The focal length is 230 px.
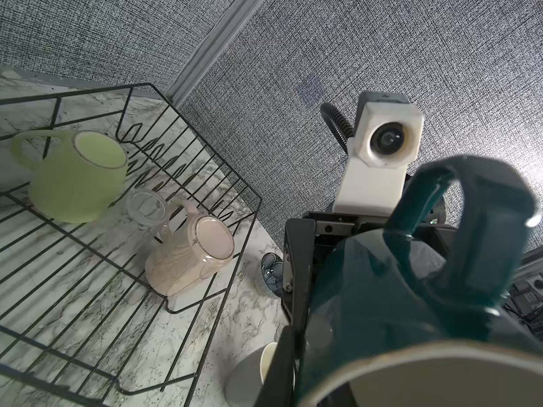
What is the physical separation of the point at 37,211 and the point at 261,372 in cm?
37.7

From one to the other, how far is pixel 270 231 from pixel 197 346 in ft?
1.55

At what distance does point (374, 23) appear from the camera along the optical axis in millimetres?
567

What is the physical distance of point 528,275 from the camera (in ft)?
1.85

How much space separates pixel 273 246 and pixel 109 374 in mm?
485

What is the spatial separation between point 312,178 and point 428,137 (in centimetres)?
34.6

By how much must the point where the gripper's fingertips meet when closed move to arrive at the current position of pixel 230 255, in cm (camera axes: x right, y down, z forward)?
(-7.3, 2.4, 27.5)

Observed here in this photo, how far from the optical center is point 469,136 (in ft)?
1.81

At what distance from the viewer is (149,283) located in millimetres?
407

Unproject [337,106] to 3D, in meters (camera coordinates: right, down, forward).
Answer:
(0.198, -0.263, 0.648)

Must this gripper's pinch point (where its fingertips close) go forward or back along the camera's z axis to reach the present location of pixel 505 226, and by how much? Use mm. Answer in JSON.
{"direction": "back", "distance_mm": 45}

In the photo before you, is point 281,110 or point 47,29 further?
point 281,110

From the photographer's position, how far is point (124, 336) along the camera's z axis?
0.34 meters

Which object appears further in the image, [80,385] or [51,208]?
[51,208]

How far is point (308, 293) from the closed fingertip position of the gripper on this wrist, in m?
0.02

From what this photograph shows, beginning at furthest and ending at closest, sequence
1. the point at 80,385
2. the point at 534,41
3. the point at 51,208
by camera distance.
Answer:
the point at 534,41 → the point at 51,208 → the point at 80,385

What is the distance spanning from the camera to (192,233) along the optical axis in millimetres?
338

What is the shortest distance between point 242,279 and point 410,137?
19.89 inches

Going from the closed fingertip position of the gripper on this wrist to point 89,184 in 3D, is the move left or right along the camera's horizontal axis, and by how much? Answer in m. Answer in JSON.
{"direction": "left", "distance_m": 0.233}

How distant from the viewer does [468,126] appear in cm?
54.7

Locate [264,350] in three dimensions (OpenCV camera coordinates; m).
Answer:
(-0.009, 0.223, 0.368)

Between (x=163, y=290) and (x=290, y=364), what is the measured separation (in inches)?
14.10

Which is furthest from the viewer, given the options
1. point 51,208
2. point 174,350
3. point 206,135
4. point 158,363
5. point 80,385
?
point 206,135

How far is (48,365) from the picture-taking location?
285 millimetres

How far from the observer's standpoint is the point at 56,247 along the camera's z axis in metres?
0.35

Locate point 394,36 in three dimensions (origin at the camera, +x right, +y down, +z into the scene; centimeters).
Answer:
(31.9, -40.4, 55.9)

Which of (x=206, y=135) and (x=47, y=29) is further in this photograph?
(x=206, y=135)
